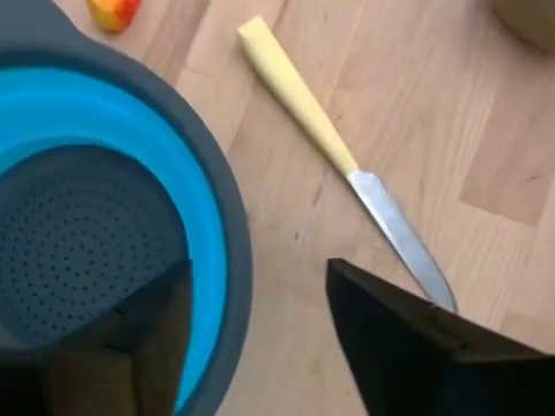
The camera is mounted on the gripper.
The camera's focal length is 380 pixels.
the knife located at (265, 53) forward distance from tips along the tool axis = 14 centimetres
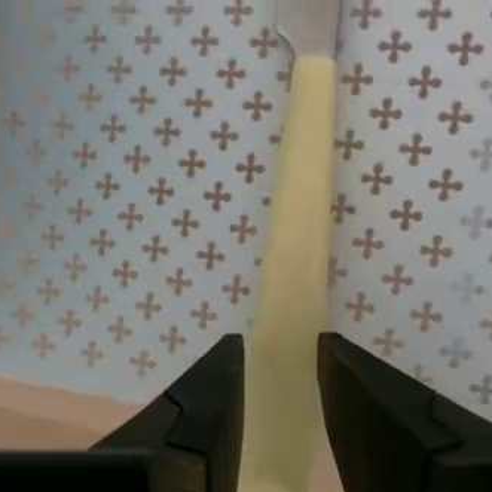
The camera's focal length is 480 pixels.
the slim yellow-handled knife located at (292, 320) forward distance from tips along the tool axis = 1 centimetre
